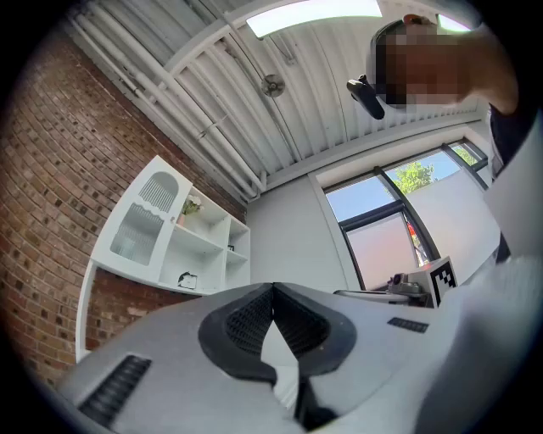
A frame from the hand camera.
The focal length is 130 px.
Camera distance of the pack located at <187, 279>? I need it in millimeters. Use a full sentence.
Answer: The pack located at <187, 279> has a depth from the camera of 610 millimeters.
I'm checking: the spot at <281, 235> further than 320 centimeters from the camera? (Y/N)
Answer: N
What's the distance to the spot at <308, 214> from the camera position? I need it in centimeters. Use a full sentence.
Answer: From the lens, the spot at <308, 214> is about 156.1 centimeters away.
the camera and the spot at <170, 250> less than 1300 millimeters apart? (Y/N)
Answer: Y
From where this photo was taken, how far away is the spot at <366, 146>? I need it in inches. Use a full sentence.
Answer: Seen from the camera, the spot at <366, 146> lies at a depth of 60.1 inches.
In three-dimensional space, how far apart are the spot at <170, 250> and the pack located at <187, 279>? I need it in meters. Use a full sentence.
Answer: The pack located at <187, 279> lies at a distance from the spot at <170, 250> of about 0.326 meters.
